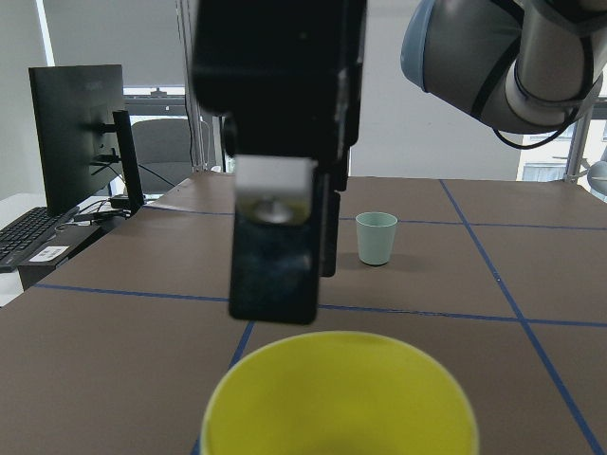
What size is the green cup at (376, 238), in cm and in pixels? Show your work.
Real span ≈ 10.4 cm
Endpoints: (376, 212), (376, 264)
Span in pixels = 264 − 212 = 52 px
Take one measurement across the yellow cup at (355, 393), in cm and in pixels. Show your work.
Real span ≈ 10.7 cm
Endpoints: (213, 393), (463, 393)
Span in pixels = 463 − 213 = 250 px
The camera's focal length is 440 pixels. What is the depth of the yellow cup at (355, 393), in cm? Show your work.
Depth = focal length × real span / span in pixels = 440 × 10.7 / 250 = 18.8 cm
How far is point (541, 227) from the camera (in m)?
1.00
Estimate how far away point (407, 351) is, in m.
0.20
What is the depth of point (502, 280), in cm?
77.6
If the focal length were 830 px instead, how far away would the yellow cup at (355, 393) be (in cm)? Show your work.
Depth = focal length × real span / span in pixels = 830 × 10.7 / 250 = 35.5 cm
